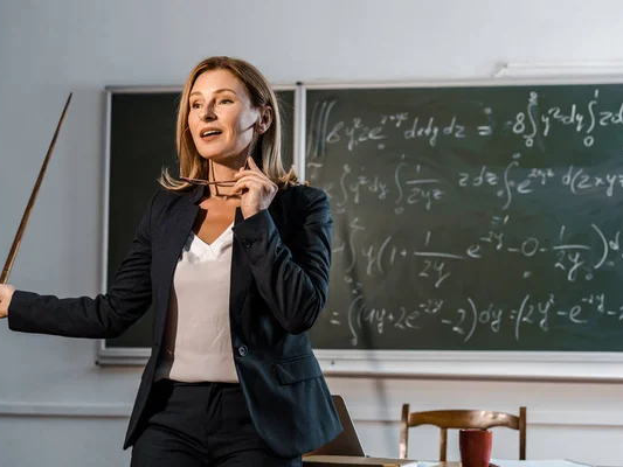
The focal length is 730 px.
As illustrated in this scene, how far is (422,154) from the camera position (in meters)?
2.85

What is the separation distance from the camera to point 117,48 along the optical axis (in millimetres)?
2979

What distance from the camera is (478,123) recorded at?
2849mm

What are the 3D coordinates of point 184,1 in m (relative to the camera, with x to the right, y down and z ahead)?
(-0.52, -0.94, 2.97)

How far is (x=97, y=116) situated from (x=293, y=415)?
2081 mm

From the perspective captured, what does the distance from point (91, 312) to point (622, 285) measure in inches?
84.0

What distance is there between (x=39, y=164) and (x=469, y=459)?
7.17 ft

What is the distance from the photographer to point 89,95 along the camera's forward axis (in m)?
2.96

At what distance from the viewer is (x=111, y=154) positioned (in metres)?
2.91

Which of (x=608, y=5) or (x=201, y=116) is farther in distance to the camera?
(x=608, y=5)

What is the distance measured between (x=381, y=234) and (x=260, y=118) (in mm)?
1452

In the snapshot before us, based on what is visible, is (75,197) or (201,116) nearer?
(201,116)

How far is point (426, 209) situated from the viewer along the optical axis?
284 centimetres

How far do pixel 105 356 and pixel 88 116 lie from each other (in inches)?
38.0

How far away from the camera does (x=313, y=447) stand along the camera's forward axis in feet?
3.94

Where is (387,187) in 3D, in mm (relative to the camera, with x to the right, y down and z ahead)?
(295, -179, 2852)

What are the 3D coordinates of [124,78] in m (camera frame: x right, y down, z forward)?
(-0.76, -0.63, 2.97)

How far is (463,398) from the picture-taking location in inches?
110

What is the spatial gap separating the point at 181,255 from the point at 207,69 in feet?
1.23

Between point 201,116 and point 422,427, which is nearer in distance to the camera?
point 201,116

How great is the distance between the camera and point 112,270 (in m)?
2.87
